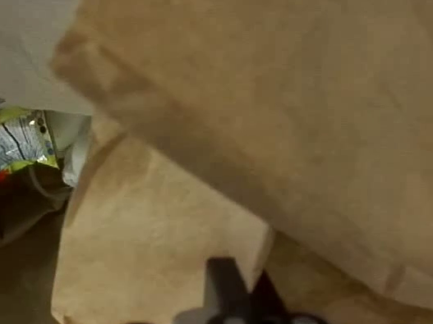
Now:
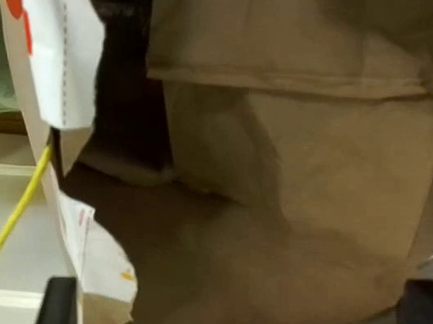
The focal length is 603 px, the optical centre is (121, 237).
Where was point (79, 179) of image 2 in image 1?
out of view
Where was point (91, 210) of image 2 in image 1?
out of view
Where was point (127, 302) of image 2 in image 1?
out of view
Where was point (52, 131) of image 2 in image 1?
out of view
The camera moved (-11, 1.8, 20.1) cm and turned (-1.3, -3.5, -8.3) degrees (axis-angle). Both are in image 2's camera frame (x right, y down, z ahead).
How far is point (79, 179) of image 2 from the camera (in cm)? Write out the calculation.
Same point in image 1: out of view, so can't triangulate
Depth ≈ 39.3 cm
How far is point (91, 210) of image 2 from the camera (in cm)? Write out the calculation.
Same point in image 1: out of view, so can't triangulate
Depth ≈ 23.9 cm
